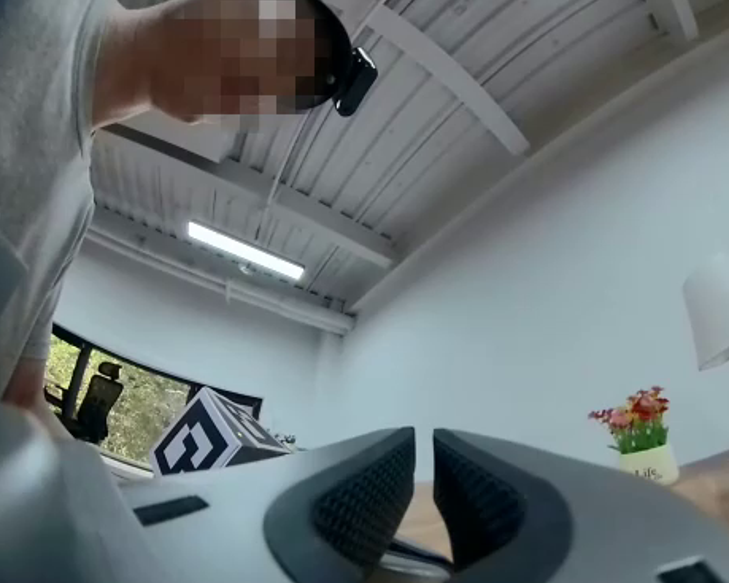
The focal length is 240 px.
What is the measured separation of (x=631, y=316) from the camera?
587mm

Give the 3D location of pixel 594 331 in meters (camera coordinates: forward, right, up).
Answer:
(0.717, 0.977, -0.157)

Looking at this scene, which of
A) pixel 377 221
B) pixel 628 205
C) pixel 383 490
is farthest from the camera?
pixel 377 221

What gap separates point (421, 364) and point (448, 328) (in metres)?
0.37

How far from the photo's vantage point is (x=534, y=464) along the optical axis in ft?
0.17

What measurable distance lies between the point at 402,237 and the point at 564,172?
66.09 inches

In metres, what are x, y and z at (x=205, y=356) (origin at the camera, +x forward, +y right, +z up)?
(3.073, -2.222, -0.839)

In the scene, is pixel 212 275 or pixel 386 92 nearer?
pixel 386 92

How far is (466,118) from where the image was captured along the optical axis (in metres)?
1.48

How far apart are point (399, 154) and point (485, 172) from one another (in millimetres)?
719

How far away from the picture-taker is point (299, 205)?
2271mm

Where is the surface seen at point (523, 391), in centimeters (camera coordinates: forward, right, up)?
(93.1, 75.9, -49.1)

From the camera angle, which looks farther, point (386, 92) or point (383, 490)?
point (386, 92)

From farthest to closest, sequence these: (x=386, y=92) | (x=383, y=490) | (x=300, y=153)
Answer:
(x=300, y=153) > (x=386, y=92) > (x=383, y=490)

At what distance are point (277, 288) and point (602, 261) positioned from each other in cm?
349.1

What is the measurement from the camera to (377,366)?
2.32m

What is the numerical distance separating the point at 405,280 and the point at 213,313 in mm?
2809

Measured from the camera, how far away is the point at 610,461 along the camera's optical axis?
0.45 meters

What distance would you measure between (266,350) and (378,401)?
6.830 feet

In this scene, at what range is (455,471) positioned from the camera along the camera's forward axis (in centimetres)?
7.1

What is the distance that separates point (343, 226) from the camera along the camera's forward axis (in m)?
2.41

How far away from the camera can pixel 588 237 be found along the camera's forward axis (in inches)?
33.93

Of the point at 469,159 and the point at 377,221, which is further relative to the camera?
the point at 377,221
